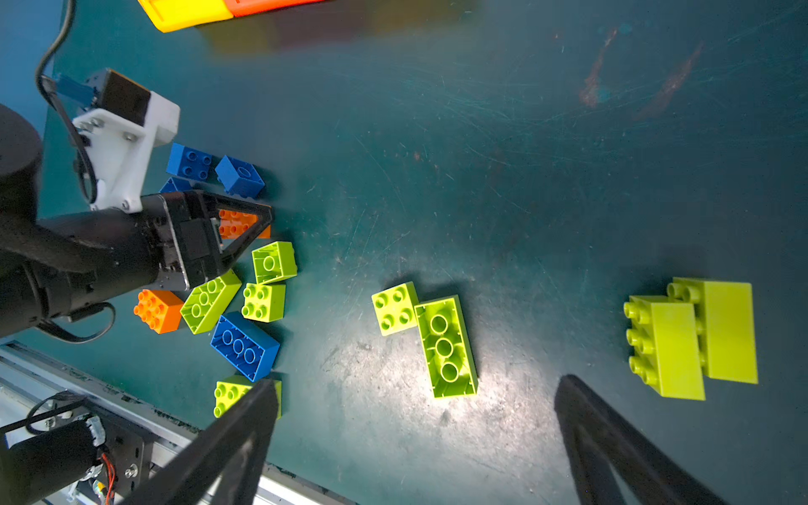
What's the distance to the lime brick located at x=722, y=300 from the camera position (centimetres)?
15.3 centimetres
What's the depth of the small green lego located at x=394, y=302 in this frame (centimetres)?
22.2 centimetres
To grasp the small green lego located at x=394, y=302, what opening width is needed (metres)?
0.035 metres
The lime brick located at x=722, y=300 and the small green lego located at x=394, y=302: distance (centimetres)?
19.3 centimetres
